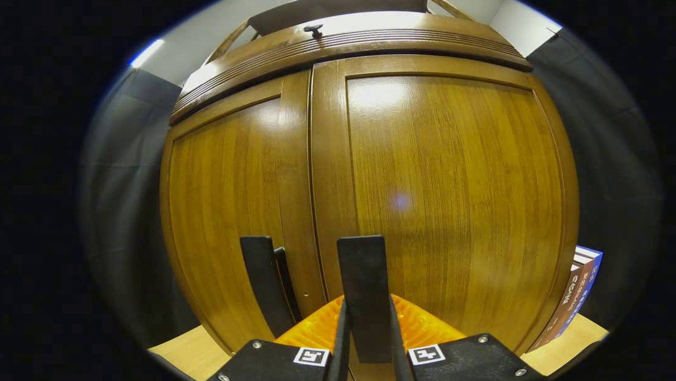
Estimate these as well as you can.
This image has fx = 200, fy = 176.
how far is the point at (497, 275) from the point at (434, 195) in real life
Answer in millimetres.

114 millimetres.

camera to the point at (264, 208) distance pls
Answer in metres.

0.180 metres.

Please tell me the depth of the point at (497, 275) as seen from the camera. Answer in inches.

4.9 inches.

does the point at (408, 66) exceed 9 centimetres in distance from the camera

Yep.

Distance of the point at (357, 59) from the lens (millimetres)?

164 millimetres.

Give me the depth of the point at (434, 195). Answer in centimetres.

14.5 centimetres.

